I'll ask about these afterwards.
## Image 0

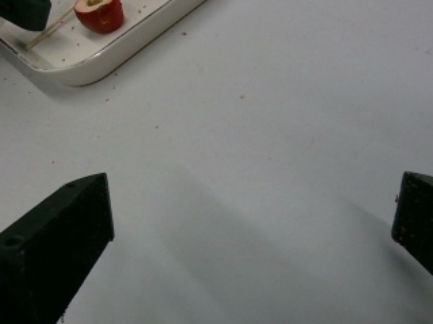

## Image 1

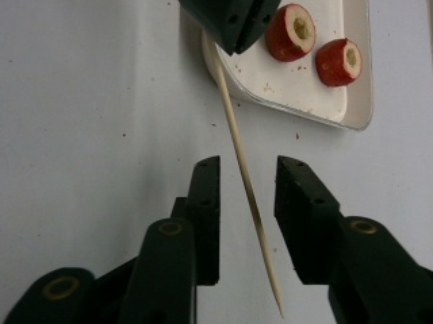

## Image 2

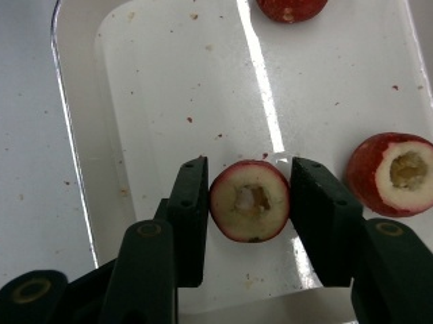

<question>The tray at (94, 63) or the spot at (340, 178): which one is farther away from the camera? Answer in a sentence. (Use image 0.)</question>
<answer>Out of the tray at (94, 63) and the spot at (340, 178), the one further from the camera is the tray at (94, 63).</answer>
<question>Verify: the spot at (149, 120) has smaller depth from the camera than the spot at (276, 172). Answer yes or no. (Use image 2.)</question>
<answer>No</answer>
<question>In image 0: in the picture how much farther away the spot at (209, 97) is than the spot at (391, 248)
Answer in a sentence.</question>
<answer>Compared with the spot at (391, 248), the spot at (209, 97) is farther from the lens by 55 millimeters.</answer>
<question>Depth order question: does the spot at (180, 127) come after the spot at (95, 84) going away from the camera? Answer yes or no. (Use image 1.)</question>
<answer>Yes</answer>
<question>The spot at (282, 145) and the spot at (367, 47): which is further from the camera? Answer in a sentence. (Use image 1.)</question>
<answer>In terms of distance to the camera, between the spot at (282, 145) and the spot at (367, 47) the larger belongs to the spot at (367, 47).</answer>
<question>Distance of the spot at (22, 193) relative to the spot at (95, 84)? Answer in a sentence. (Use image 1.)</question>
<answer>The straight-line distance between the spot at (95, 84) and the spot at (22, 193) is 45 millimeters.</answer>
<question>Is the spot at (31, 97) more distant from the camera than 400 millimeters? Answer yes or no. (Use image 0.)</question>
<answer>No</answer>
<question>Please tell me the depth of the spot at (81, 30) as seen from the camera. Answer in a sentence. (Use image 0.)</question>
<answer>Seen from the camera, the spot at (81, 30) lies at a depth of 209 millimeters.</answer>
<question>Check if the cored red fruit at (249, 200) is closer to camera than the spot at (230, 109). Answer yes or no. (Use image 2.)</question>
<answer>Yes</answer>
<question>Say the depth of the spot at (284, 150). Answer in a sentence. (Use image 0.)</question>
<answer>The z-distance from the camera to the spot at (284, 150) is 130 millimeters.</answer>
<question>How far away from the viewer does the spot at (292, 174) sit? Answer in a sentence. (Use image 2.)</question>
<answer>In camera coordinates, the spot at (292, 174) has a depth of 94 millimeters.</answer>
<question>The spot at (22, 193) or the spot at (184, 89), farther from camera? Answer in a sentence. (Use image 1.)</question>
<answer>Measured from the camera, the farther of the spot at (22, 193) and the spot at (184, 89) is the spot at (184, 89).</answer>
